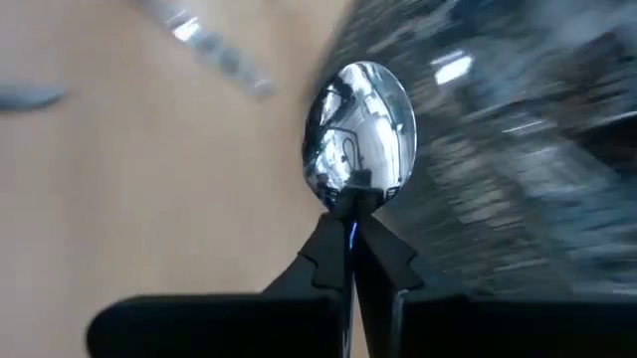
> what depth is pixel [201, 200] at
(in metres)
Looks like 0.241 metres.
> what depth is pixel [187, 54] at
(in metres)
Looks like 0.294 metres.
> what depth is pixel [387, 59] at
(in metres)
Looks like 0.252 metres.
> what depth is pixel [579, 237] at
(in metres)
Looks like 0.210 metres.
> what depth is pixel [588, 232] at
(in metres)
Looks like 0.208 metres.
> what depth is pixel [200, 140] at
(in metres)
Looks like 0.262 metres.
